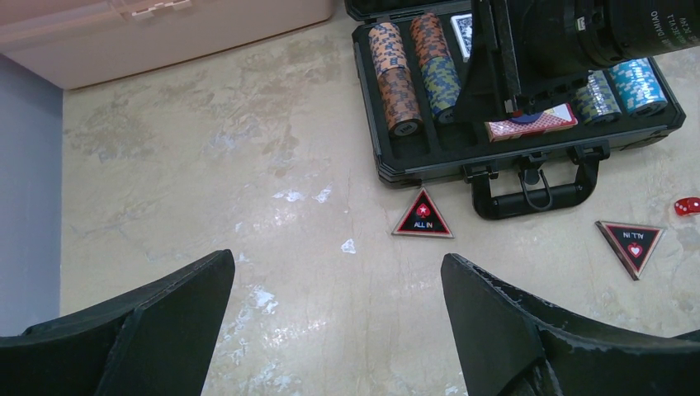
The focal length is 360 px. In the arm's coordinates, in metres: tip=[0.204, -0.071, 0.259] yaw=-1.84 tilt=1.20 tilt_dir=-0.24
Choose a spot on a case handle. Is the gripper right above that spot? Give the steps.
Case handle: at (560, 197)
Going straight down, the gripper lands at: (365, 304)
Error right in the image ~ 0.216 m
Error up in the image ~ 0.109 m
Image right, in the arm's axes = (cos(yaw), sin(yaw)) = (cos(-1.84), sin(-1.84)) = (-0.266, -0.964)
Image up, in the arm's axes = (-sin(yaw), cos(yaw)) = (0.964, -0.266)
Move = error right * image right + error up * image up = 0.216 * (-0.266, -0.964) + 0.109 * (0.964, -0.266) = (0.048, -0.237) m
Goal = tip + move = (0.204, -0.071) + (0.048, -0.237) = (0.252, -0.308) m
Length of the move = sqrt(0.048**2 + (-0.237)**2) = 0.242 m
Lined up (within 0.02 m)? 0.242 >= 0.02, so no
